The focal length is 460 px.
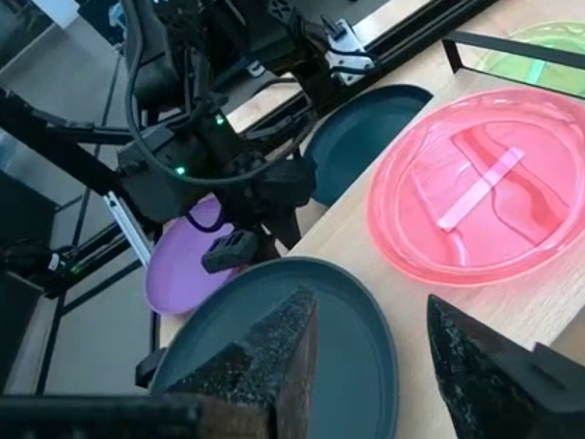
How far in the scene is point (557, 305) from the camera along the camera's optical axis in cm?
23.2

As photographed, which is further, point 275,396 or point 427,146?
point 427,146

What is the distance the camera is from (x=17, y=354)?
250.7 centimetres

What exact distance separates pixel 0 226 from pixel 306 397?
3347mm

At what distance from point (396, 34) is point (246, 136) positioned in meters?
0.282

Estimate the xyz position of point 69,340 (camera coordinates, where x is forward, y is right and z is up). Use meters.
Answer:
(2.392, -1.144, -0.623)

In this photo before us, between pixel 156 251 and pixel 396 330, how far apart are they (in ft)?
1.687

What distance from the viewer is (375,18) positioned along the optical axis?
77.5cm

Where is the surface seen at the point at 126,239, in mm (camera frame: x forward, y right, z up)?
(818, -290, -35)

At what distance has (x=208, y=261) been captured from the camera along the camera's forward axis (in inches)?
17.83

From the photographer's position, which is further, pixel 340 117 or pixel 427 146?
pixel 340 117

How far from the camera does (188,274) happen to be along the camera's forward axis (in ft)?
2.193

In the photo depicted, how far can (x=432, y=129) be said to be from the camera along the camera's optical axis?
0.348 m

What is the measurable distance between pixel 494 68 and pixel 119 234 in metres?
0.693

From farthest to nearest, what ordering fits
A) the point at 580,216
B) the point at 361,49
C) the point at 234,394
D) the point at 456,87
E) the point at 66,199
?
the point at 66,199, the point at 361,49, the point at 456,87, the point at 580,216, the point at 234,394

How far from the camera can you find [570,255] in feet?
0.796

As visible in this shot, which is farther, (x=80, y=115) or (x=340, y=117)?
(x=80, y=115)

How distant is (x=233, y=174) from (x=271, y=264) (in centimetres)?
15.3

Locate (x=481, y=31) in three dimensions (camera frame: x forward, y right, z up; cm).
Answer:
(61.1, 26.3, 26.0)

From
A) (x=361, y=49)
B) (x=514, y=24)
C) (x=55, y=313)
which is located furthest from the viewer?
(x=55, y=313)

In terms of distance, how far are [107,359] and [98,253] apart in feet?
4.861

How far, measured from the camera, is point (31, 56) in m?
4.969

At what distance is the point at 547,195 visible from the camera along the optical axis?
0.269 m
